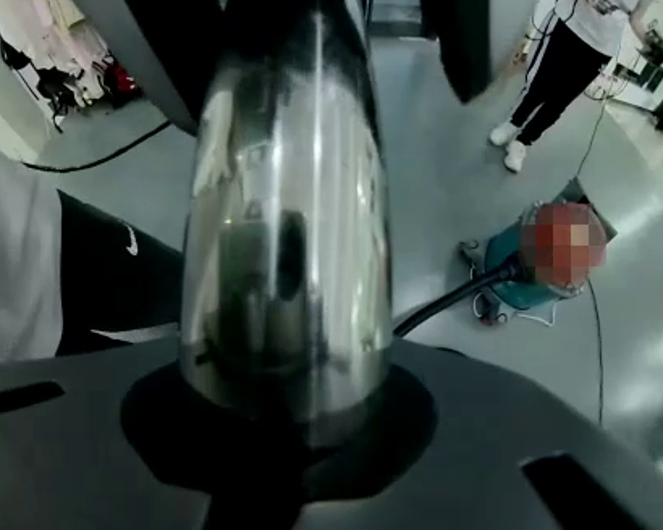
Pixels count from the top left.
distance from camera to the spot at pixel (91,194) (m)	1.0
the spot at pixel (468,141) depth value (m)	1.3
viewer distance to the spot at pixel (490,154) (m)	1.3
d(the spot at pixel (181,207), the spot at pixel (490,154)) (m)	1.8
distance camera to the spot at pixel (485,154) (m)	1.3
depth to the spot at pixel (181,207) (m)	1.0
